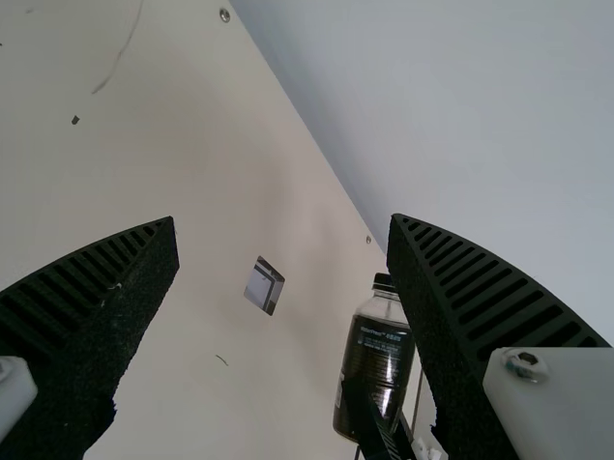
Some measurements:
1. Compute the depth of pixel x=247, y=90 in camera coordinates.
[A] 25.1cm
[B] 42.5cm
B
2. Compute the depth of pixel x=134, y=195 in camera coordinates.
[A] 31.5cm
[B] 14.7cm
A
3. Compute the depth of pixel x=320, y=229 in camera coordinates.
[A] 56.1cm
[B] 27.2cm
A
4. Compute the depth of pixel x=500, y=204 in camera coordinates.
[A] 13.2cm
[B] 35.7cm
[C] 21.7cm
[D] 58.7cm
D
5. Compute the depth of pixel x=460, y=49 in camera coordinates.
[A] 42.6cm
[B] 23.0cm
A
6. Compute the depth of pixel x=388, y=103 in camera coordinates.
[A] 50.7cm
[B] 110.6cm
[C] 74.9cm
A
